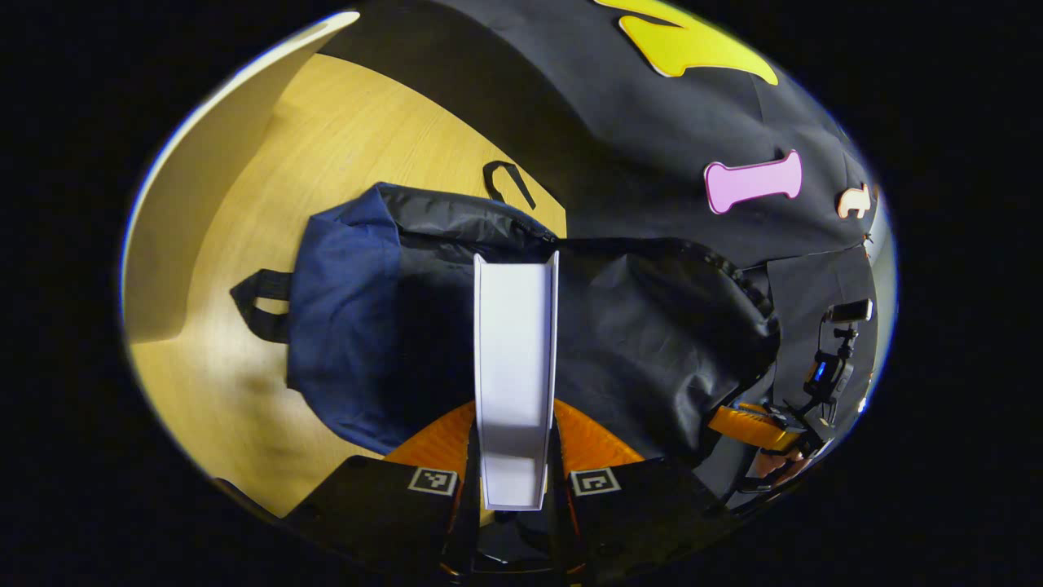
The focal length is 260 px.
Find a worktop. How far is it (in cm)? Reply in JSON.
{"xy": [350, 139], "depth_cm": 20.0}
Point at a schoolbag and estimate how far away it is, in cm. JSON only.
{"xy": [358, 317], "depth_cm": 20.3}
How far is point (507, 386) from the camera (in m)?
0.114
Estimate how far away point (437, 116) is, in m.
0.309
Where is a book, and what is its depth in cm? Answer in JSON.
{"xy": [515, 359], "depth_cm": 11.4}
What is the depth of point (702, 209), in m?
0.477
